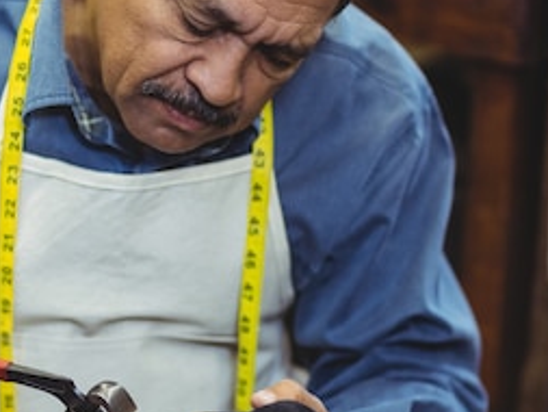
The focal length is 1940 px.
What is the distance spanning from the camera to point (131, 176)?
1.84 meters

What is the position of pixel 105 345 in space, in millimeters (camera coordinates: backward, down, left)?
(-1864, 135, 163)

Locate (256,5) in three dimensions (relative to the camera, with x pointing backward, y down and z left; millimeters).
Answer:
(-1651, -170, 15)

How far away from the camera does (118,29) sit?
1714mm

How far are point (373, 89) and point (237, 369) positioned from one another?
0.31m

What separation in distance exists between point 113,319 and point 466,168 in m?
0.96

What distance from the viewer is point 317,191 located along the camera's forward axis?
1.92 meters

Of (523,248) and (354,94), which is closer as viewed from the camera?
(354,94)

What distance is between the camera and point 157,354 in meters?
1.90

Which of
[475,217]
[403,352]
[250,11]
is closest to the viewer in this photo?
[250,11]

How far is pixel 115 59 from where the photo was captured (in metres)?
1.72

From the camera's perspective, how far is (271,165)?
191cm

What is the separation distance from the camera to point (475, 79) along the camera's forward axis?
2.48 m

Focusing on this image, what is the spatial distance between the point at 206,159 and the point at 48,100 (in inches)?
6.6

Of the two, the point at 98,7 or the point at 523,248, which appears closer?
the point at 98,7

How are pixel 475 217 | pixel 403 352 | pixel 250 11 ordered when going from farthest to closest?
pixel 475 217 → pixel 403 352 → pixel 250 11

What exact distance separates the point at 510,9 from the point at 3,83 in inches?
31.4

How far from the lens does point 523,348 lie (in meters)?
2.57

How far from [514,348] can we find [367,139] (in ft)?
2.39

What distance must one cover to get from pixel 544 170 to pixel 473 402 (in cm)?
58

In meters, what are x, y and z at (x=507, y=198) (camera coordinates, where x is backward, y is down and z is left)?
(-2.49, -0.01, -0.30)

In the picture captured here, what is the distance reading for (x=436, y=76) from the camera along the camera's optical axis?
3.15 metres
